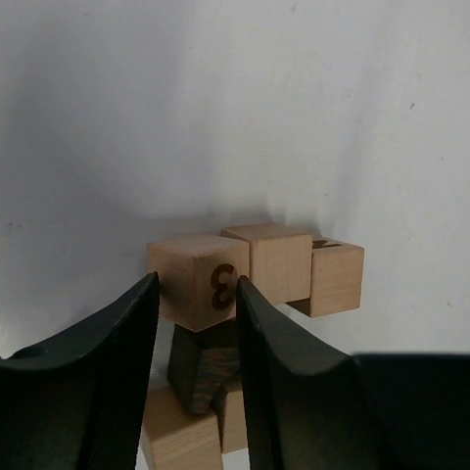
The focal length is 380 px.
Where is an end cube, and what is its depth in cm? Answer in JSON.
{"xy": [337, 277], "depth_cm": 16.9}
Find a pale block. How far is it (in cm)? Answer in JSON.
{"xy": [178, 441], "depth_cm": 15.3}
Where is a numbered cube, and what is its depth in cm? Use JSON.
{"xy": [193, 279], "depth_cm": 13.6}
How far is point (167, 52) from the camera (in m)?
0.152
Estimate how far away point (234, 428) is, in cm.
16.3
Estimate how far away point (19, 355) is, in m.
0.074
